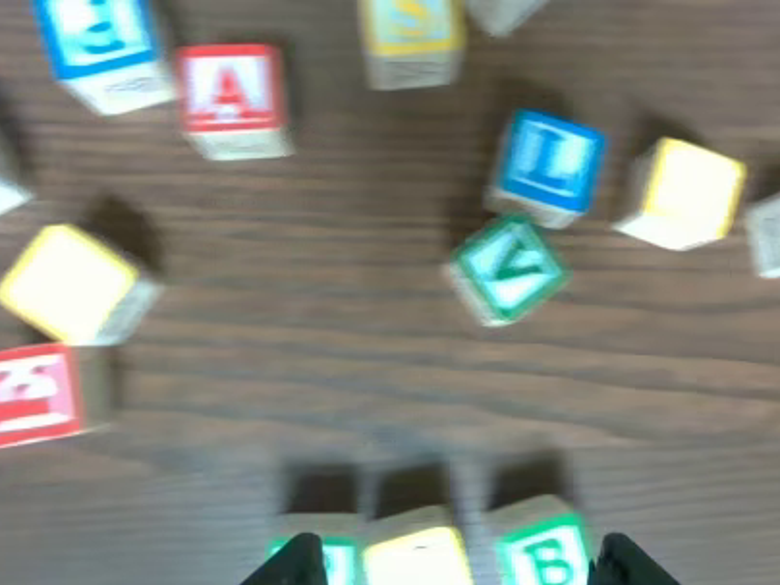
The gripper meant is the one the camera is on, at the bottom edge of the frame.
The horizontal and vertical correction to target the cube seen at (78, 290) is 12.0 centimeters to the left and 0.1 centimeters up.
Moving straight along its axis, the tool tip reaches the level of the wooden block seen at (105, 39) after 15.3 centimeters.
The lateral offset of the wooden block seen at (105, 39) from the gripper fingertips is 11.2 centimeters to the left.
From the fingertips, the distance to the red-edged block seen at (39, 385) comes to 16.7 centimeters.
Per the wrist feed, pointing the jaws at the wooden block seen at (105, 39) needs a move up.
